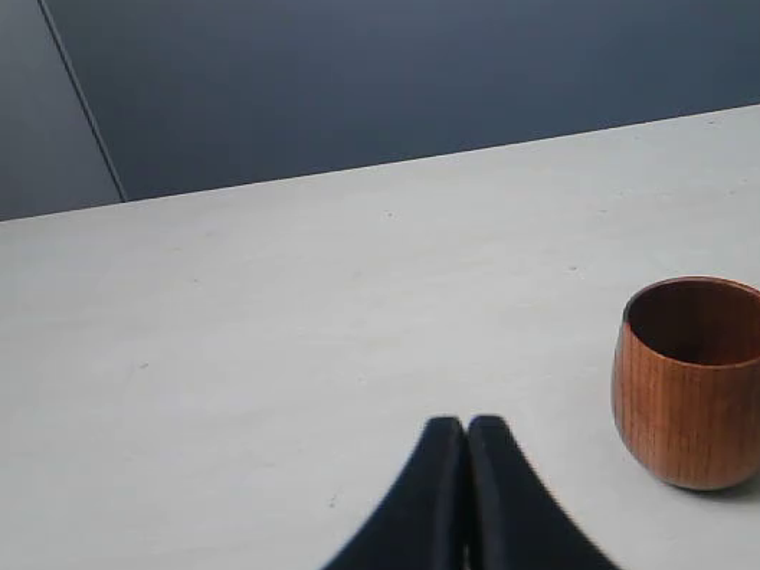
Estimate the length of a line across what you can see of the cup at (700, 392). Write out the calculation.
Actual span ≈ 9.6 cm
Opposite edges: (693, 490), (709, 278)
Span in the image = √((709 - 693)² + (490 - 278)²) = 213 px
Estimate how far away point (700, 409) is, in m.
0.291
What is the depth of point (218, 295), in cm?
51.3
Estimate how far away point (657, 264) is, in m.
0.490
